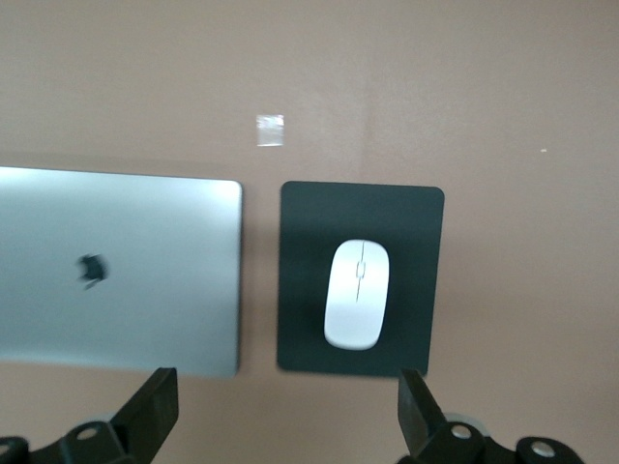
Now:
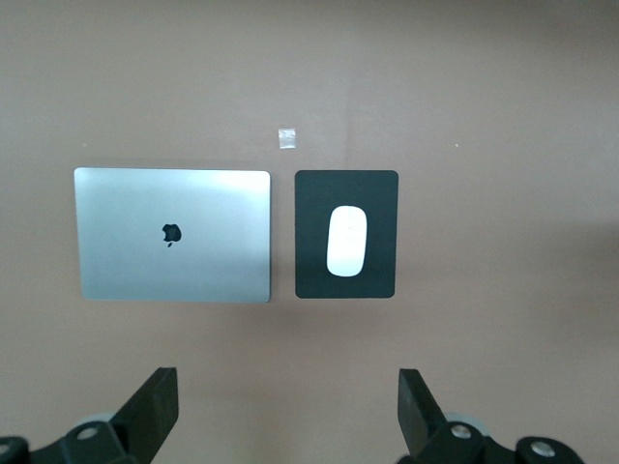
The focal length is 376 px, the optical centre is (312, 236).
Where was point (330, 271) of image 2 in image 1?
[329, 336]
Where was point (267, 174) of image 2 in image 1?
[237, 185]
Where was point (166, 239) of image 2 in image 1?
[86, 276]
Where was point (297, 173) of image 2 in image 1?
[284, 185]
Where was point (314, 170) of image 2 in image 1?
[311, 182]
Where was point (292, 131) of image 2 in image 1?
[279, 120]
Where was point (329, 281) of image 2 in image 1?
[328, 351]
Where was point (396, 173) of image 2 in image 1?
[440, 191]
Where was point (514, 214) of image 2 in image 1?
out of view
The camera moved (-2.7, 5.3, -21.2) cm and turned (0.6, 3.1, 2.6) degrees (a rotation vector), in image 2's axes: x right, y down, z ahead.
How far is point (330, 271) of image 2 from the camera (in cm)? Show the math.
In image 1: (329, 336)
Lens distortion: small
Corrected for the turn = (329, 336) rotated by (-0.6, -3.1, -2.6) degrees = (313, 340)
Shift in y = 340 - 271 = 69 px
Pixels from centre = 340 - 236 = 104 px
Depth = (focal length * move down - pixels from centre * move ahead) / shift = (376 * 5.3 - 104 * (-21.2)) / 69 = (1992.8 - (-2204.8)) / 69 = 4197.6 / 69 = 60.8 cm
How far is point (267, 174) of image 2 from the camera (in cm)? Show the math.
In image 1: (237, 185)
Lens distortion: small
Corrected for the turn = (237, 185) rotated by (-0.6, -3.1, -2.6) degrees = (214, 192)
Shift in x = 214 - 267 = -53 px
Pixels from centre = 214 - 312 = -98 px
Depth = (focal length * move right - pixels from centre * move ahead) / shift = (376 * (-2.7) - (-98) * (-21.2)) / (-53) = (-1015.2 - 2077.6) / (-53) = -3092.8 / (-53) = 58.4 cm
